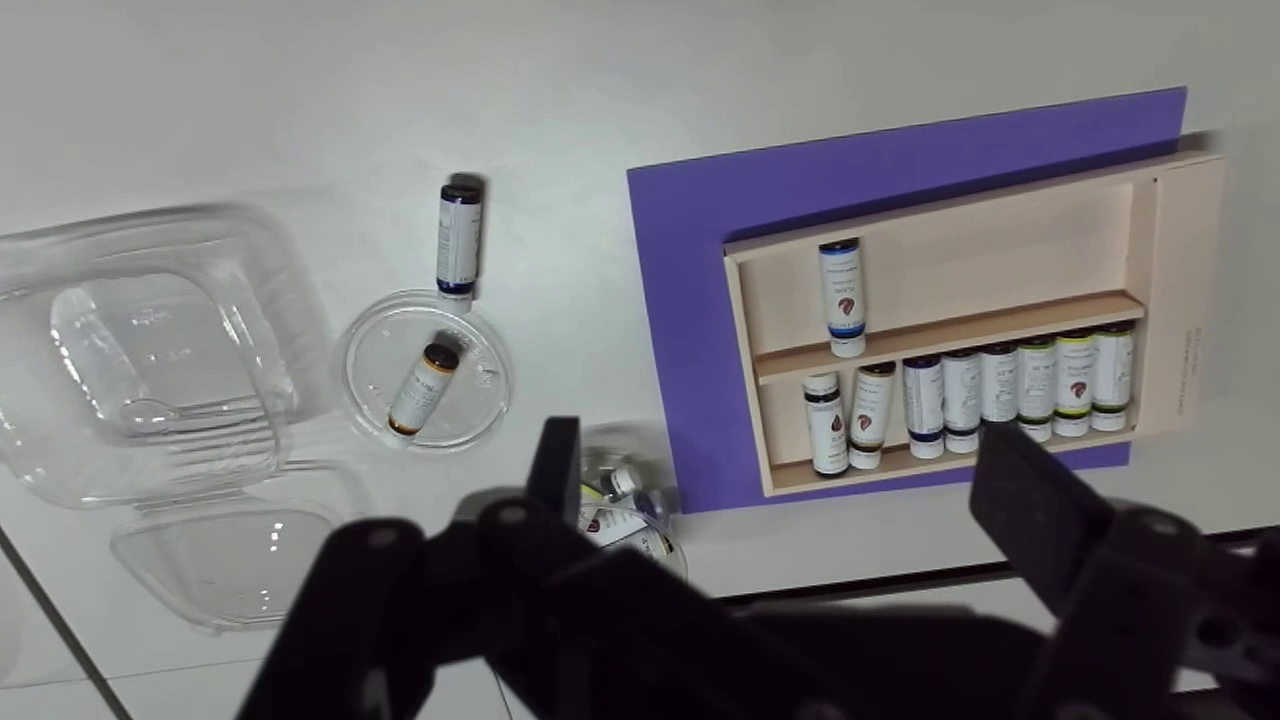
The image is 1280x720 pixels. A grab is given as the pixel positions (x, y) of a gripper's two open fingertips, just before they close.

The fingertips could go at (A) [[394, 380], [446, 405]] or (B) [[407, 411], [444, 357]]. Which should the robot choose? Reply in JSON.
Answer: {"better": "A", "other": "too_narrow"}

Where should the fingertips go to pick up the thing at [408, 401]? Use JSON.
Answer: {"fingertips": [[394, 368], [455, 401]]}

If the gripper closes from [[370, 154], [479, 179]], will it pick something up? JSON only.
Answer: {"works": false, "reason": "slips"}

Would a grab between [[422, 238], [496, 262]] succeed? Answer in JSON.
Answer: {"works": true}

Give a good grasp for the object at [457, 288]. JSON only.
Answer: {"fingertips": [[423, 236], [494, 250]]}

